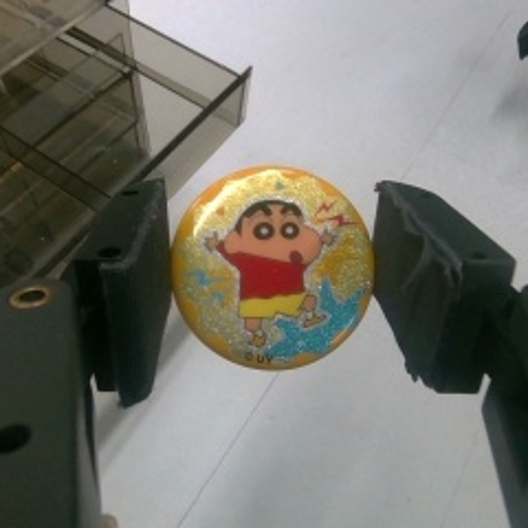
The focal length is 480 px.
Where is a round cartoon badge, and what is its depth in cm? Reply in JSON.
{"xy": [273, 247], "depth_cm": 9.2}
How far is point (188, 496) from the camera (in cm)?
20.1
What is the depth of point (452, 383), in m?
0.078
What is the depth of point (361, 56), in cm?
35.8
